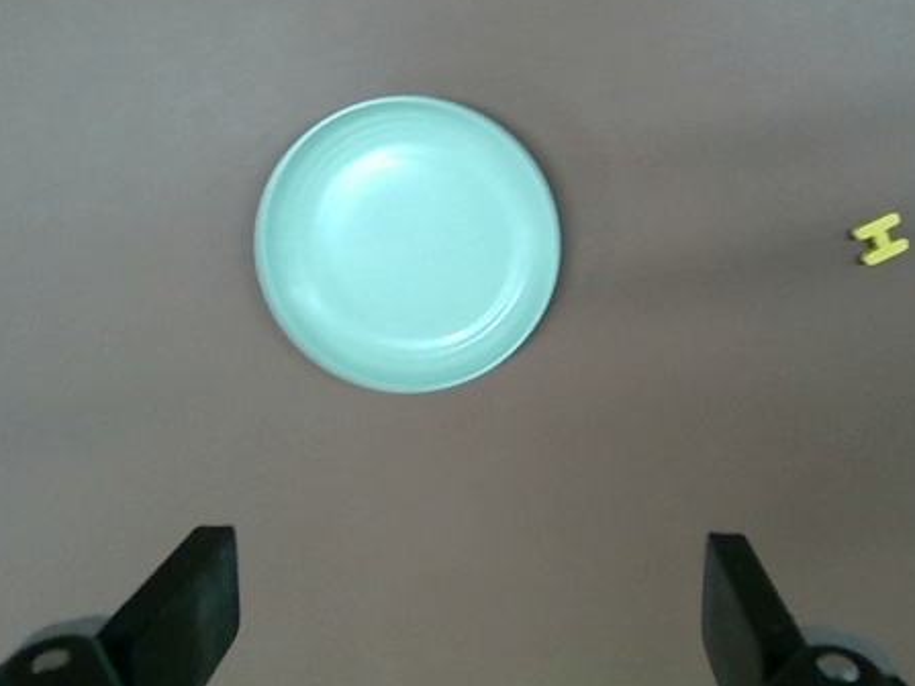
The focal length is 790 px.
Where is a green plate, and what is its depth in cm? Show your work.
Pixel: (409, 241)
Edges: (301, 350), (515, 136)
Size in pixels = sqrt((515 - 301)^2 + (350 - 136)^2) = 303 px
Real size: about 20.3 cm
Distance from the camera = focal length * real size / size in pixels = 790 * 20.3 / 303 = 52.9 cm
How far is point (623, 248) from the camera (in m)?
0.56
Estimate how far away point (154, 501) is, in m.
0.58
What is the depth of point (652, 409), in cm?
58.6
